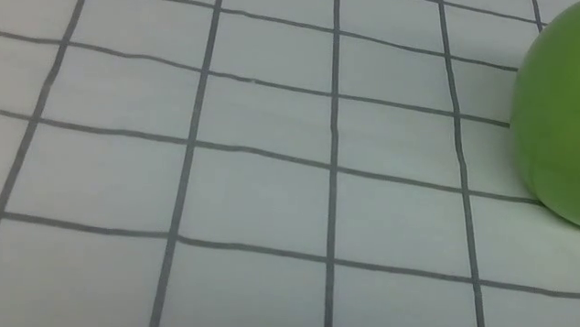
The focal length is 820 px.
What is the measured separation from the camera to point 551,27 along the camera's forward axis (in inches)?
10.35

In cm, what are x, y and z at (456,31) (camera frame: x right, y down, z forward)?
(7.0, -5.6, 34.7)

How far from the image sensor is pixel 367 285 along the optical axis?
24.6 cm

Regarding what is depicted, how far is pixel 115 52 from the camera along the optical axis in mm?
298

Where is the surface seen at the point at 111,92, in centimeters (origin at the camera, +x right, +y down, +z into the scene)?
(-5.9, -2.3, 28.3)

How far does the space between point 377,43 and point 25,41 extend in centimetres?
12.9

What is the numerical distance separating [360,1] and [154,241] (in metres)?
0.155

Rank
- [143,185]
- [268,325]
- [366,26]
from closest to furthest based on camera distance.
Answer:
[268,325], [143,185], [366,26]

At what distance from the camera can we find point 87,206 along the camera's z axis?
249 millimetres

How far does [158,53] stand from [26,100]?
0.050 metres

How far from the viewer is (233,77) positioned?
11.82 inches

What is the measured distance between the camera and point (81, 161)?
26.1 cm

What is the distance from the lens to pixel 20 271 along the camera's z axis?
0.230 metres

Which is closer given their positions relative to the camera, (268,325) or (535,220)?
(268,325)

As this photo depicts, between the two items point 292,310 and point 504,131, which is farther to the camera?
point 504,131

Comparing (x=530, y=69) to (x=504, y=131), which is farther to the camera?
(x=504, y=131)

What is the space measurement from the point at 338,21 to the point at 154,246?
0.137 m

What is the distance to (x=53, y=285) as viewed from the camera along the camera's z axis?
0.749ft

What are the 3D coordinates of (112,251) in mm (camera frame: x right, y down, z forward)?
(-50, 25, 239)

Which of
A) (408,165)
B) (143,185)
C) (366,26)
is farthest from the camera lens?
(366,26)

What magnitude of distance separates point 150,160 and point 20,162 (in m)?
0.037

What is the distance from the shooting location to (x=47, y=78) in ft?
0.929
